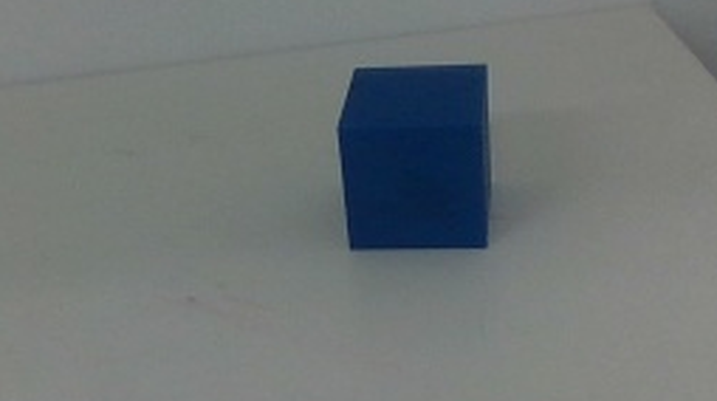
Depth of the blue cube at pixel (413, 159) from the viewer?
17.0 in or so.
Before the grasp: does the blue cube at pixel (413, 159) fit within a 4.6 in grip aperture? (yes/no)
Yes
